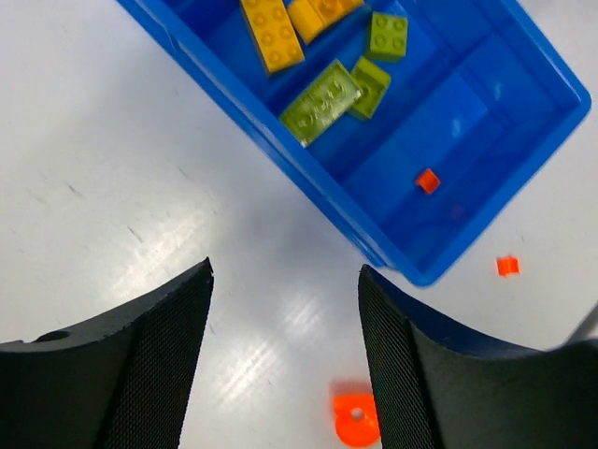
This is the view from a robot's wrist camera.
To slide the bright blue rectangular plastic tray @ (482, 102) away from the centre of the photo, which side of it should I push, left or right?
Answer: Left
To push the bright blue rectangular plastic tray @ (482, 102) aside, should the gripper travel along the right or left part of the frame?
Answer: Right
